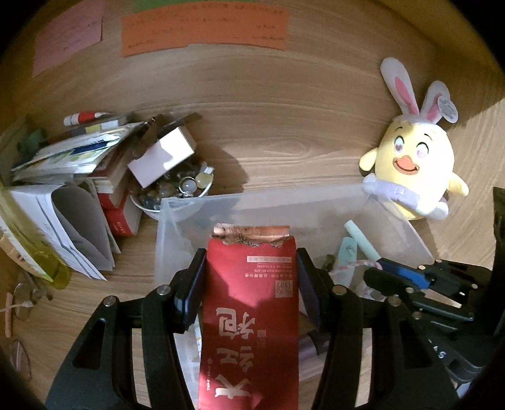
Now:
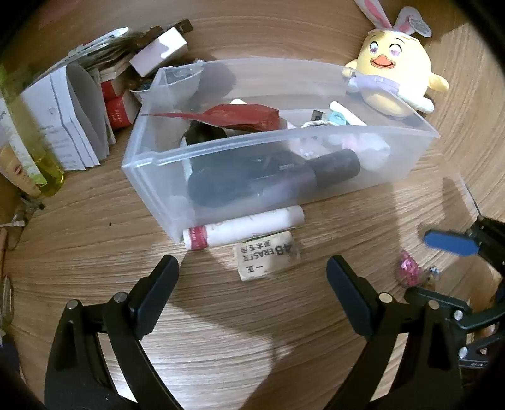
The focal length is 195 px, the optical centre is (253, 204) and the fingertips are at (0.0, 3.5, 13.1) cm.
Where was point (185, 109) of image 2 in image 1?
[193, 228]
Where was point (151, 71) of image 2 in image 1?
[153, 182]
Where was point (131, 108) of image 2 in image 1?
[133, 214]
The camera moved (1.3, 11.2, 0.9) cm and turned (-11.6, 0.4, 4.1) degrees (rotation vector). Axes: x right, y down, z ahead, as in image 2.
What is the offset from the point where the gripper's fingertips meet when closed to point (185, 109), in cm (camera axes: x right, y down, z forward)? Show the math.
Match in image 1: (193, 228)
Lens distortion: too large to triangulate
Depth by eye ≈ 20.2 cm
Right of the camera ≈ -8.0 cm
Down from the camera ≈ -11.2 cm
From the fingertips = (right, down, depth) - fingertips = (-8.0, -11.2, 20.2) - (0.0, 3.5, 13.1) = (-8.0, -14.7, 7.1) cm
Would the fingertips close on that exact spot? no
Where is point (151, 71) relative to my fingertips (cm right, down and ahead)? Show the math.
Match in image 1: (153, 182)
Lens distortion: too large to triangulate
Depth by eye ≈ 17.8 cm
Right of the camera ≈ -12.9 cm
Down from the camera ≈ -16.8 cm
From the fingertips = (right, down, depth) - fingertips = (-12.9, -16.8, 17.8) - (0.0, 3.5, 13.1) = (-12.9, -20.3, 4.7) cm
Would the fingertips close on that exact spot? no
